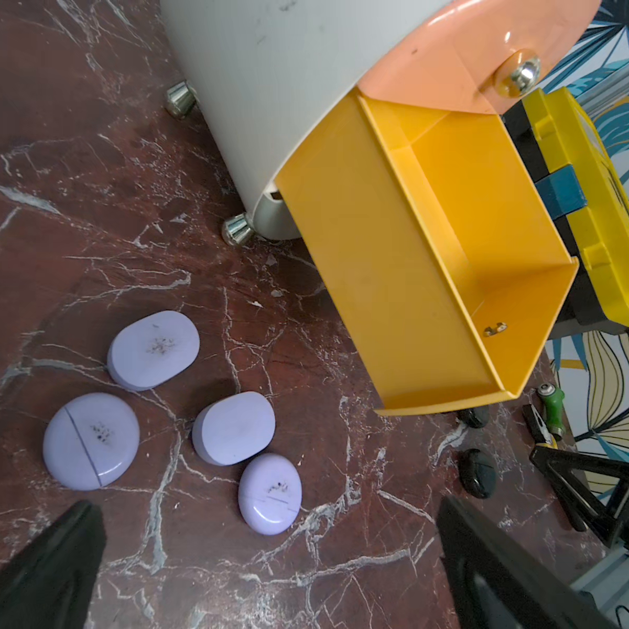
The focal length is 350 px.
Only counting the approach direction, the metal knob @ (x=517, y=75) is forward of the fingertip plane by 17.3 cm.
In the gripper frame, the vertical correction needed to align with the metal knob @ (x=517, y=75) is 11.0 cm up.
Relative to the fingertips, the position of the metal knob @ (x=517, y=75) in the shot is higher.
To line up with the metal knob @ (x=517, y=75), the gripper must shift right.
